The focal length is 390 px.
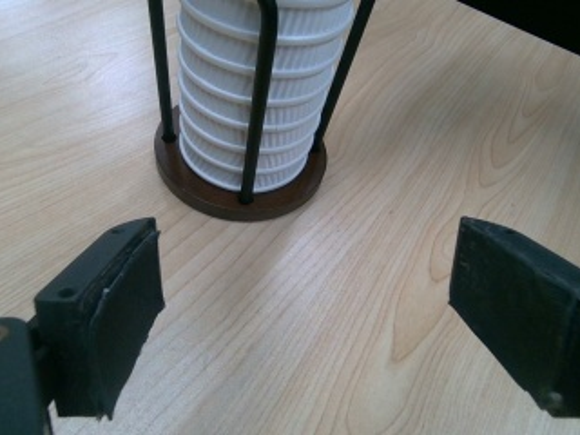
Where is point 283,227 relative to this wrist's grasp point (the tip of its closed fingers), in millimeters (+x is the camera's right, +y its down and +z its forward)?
(-6, -2, 114)

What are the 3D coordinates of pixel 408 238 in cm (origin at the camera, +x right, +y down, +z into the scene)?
(7.1, 1.3, 24.2)

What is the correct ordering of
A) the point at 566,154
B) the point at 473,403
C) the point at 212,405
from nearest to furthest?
1. the point at 212,405
2. the point at 473,403
3. the point at 566,154

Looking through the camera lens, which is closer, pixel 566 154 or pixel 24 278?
pixel 24 278

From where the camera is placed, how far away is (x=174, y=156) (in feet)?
0.751

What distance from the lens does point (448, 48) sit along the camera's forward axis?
41.3 centimetres

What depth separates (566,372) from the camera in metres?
0.070

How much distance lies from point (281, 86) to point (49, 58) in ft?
0.696

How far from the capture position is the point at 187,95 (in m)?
0.190

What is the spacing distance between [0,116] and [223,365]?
208mm

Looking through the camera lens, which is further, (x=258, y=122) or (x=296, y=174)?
(x=296, y=174)

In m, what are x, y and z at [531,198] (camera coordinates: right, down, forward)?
(0.171, -0.014, 0.289)

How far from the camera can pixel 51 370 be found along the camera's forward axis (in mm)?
62

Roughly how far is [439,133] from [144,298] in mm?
287

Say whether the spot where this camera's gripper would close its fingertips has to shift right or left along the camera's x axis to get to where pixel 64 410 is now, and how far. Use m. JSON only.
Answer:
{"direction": "left", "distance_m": 0.042}

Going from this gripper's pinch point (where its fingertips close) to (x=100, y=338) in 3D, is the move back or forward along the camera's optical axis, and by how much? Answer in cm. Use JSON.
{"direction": "back", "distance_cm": 4.9}

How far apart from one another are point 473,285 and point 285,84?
11.6cm

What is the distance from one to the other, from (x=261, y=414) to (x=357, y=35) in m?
0.182

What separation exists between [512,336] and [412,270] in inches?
5.84

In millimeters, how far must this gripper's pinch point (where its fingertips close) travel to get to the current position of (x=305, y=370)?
91

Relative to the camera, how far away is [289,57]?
6.34 inches

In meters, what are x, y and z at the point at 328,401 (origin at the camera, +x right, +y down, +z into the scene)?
(0.017, 0.081, 0.175)

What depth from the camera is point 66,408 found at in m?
0.066

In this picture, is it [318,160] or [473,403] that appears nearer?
[473,403]

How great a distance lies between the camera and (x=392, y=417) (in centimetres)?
17.6

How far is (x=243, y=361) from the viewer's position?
17.7 centimetres

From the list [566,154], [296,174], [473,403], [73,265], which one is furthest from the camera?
[566,154]
